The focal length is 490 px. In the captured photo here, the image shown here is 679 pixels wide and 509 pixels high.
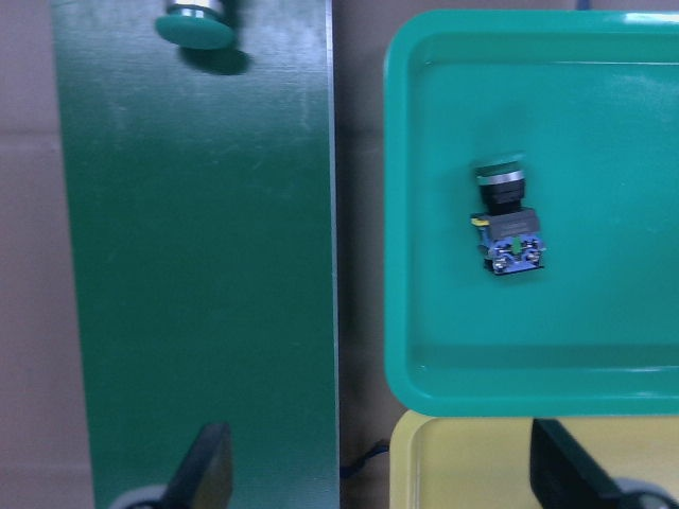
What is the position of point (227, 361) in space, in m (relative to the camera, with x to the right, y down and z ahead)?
(-0.068, 0.063, 0.282)

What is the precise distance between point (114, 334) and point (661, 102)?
1.256 ft

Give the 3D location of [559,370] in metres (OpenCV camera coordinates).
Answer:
(0.155, 0.087, 0.354)

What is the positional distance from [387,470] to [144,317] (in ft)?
0.700

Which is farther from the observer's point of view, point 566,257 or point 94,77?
point 566,257

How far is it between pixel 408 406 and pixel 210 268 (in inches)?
6.39

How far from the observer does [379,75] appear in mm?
333

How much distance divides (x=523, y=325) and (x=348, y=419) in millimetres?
145

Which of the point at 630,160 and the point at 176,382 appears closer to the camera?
the point at 176,382

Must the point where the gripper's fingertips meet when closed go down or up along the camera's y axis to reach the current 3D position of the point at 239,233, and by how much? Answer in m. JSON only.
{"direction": "up", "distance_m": 0.070}

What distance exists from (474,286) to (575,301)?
0.073 m

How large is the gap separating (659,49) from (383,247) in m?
0.219

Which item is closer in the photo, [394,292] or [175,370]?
[175,370]

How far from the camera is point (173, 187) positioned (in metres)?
0.270

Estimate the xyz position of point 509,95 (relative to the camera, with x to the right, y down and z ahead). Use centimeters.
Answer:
(11.2, -10.6, 33.4)

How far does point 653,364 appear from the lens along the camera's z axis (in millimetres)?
355

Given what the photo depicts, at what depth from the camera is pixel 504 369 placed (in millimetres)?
357

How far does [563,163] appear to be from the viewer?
340 mm

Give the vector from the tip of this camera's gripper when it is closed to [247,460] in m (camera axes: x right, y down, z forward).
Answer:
(-0.069, 0.064, 0.130)

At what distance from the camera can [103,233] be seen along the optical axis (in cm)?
27.2

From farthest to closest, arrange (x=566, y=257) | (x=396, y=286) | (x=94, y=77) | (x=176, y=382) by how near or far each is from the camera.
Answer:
(x=566, y=257)
(x=396, y=286)
(x=176, y=382)
(x=94, y=77)

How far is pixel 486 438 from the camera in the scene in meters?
0.364

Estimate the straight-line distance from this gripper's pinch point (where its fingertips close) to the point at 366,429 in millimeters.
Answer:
218

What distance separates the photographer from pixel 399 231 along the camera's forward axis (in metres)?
0.318

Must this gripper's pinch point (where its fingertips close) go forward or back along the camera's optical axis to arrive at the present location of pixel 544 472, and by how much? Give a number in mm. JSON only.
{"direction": "back", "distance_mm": 24}

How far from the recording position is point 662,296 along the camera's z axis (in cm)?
35.0

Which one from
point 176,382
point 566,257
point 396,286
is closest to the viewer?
point 176,382
